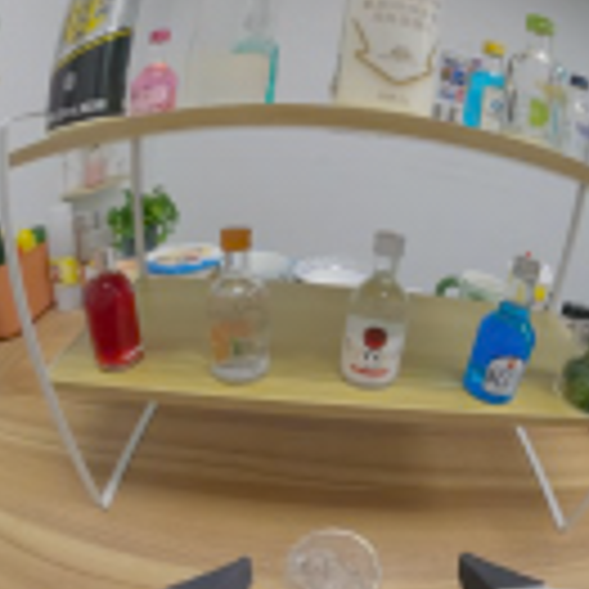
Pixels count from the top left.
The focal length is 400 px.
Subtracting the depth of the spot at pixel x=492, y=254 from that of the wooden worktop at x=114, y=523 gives -170.6 centimetres.
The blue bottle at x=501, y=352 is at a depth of 22.1 centimetres.
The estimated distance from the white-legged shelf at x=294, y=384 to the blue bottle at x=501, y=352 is 13.6 centimetres.
